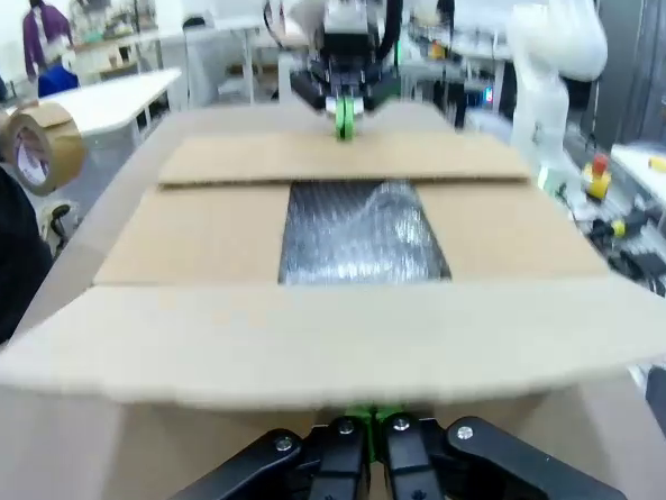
The distance from the camera to the bubble wrap at 366,227 is 0.290 m.
Of the point at 474,167 and the point at 245,300, the one sitting further away is the point at 474,167.
Between the point at 416,429 and the point at 130,19, the nearer to the camera turns out to be the point at 416,429.
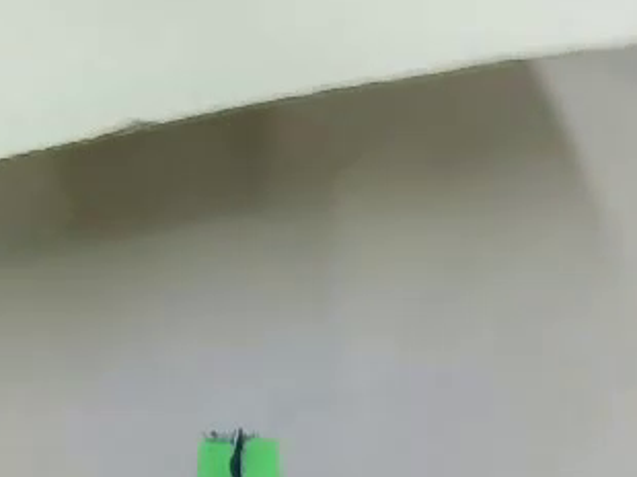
The distance from the camera to the point at 52,430 is 0.304 m.
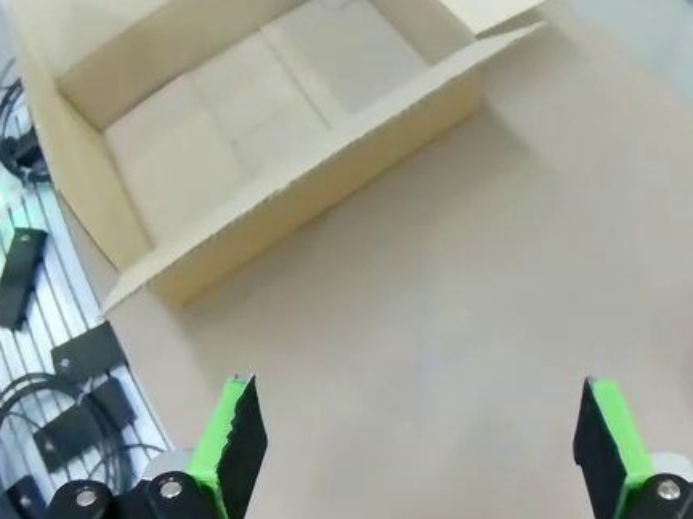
The distance from the camera to the point at 15,93 is 0.852 m.
